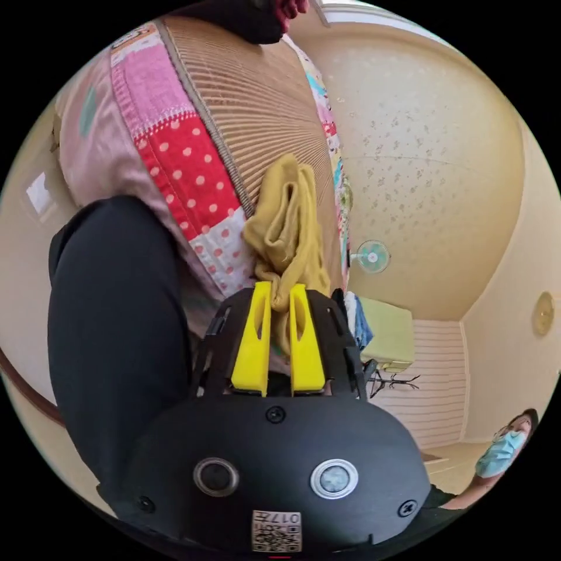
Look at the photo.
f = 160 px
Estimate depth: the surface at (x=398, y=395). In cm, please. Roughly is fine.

175

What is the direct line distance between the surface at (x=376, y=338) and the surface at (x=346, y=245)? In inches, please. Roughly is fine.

55

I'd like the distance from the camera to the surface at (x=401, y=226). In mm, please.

1438

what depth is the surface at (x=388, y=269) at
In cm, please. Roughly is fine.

191

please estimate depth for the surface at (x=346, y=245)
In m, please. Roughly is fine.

1.57

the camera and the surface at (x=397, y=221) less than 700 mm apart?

No

